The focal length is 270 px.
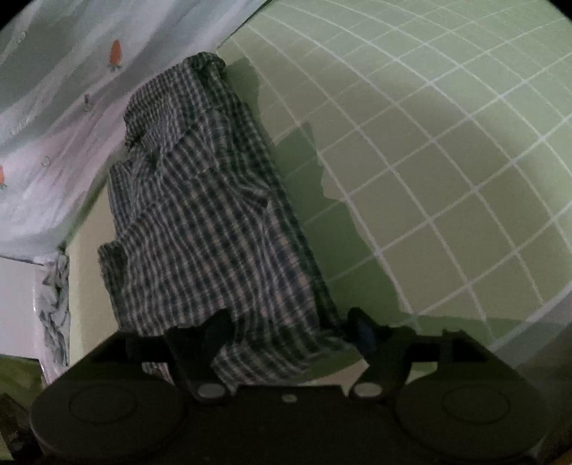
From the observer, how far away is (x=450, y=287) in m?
0.120

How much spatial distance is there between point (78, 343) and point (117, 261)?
0.246 metres

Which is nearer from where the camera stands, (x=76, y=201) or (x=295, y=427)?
(x=295, y=427)

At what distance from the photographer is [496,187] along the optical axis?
113 millimetres

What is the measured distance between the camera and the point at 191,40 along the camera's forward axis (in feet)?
1.132

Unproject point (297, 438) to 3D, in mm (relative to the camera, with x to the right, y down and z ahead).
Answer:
(1, 36, 40)

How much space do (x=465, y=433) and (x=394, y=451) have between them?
16 millimetres

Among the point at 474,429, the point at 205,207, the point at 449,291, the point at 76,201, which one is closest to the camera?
the point at 474,429

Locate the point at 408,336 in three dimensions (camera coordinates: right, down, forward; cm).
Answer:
(4.1, 3.2, 8.5)

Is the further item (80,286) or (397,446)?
(80,286)

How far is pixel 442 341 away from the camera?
77 millimetres

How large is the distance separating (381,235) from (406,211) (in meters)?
0.020

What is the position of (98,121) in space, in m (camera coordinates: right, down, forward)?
(-0.421, -0.271, 0.408)

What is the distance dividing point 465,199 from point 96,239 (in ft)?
1.437

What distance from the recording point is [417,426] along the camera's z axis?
3.9 centimetres

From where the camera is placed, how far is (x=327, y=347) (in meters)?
0.116

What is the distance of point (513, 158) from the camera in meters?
0.107

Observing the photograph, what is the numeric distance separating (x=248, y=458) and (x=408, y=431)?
3.0 cm

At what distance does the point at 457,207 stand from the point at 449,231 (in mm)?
14

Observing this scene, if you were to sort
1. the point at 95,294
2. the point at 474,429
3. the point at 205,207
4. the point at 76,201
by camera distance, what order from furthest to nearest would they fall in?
the point at 76,201
the point at 95,294
the point at 205,207
the point at 474,429

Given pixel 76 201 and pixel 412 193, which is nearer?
pixel 412 193

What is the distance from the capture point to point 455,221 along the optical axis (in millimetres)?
124

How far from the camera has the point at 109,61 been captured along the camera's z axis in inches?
12.93
